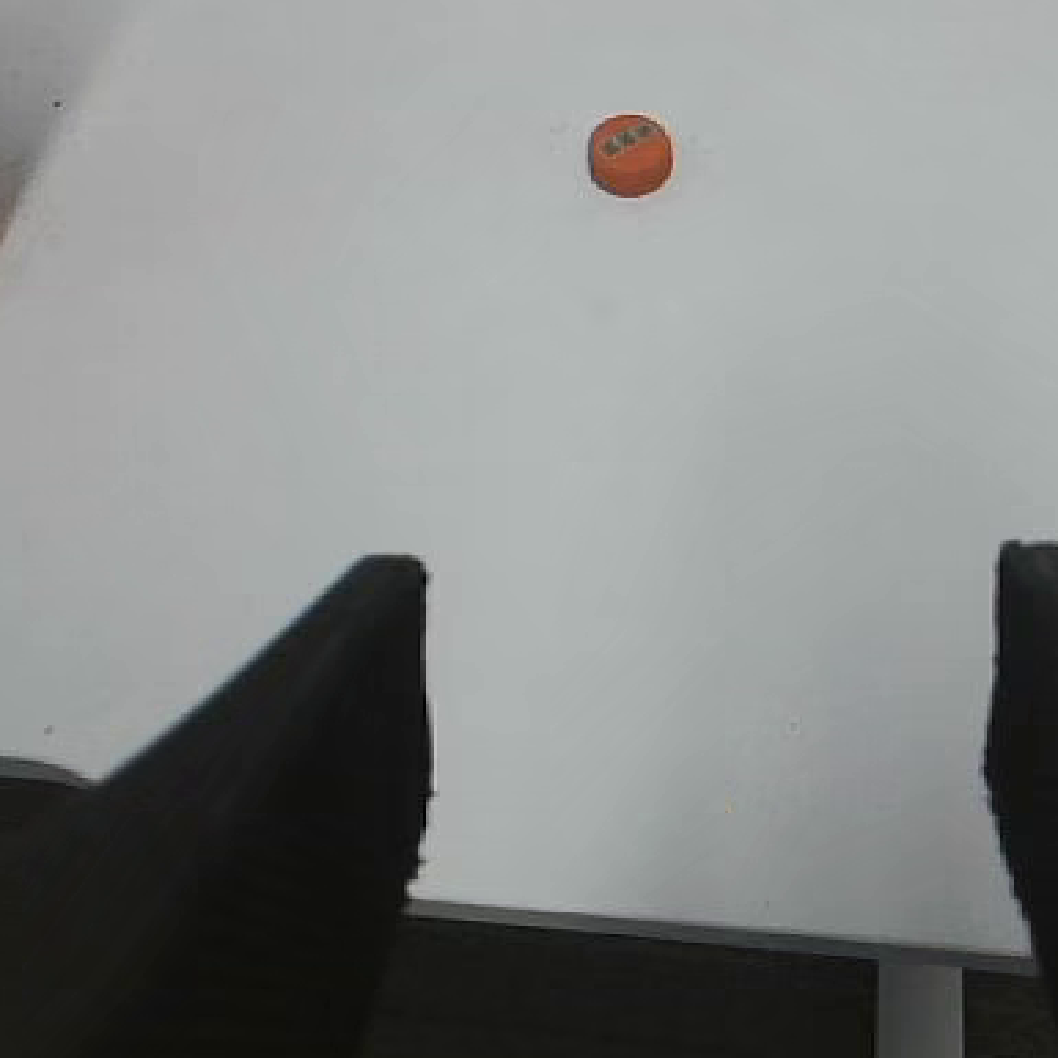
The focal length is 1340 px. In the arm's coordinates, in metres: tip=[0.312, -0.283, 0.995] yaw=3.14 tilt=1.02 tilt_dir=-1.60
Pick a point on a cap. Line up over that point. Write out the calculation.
Cap: pixel (630, 158)
Spot straight below the gripper: (670, 1044)
Error right in the image ≈ -0.014 m
Error up in the image ≈ 0.270 m
Image right, in the arm's axes = (cos(yaw), sin(yaw)) = (cos(3.14), sin(3.14)) = (-1.000, 0.002)
Image up, in the arm's axes = (-sin(yaw), cos(yaw)) = (-0.002, -1.000)
Move = error right × image right + error up × image up = -0.014 × (-1.000, 0.002) + 0.270 × (-0.002, -1.000) = (0.013, -0.270) m
Goal = tip + move = (0.312, -0.283) + (0.013, -0.270) = (0.325, -0.553) m
Distance to move = √(0.013² + (-0.270)²) = 0.270 m
Already lined up (within 0.02 m)? 0.270 ≥ 0.02, so no
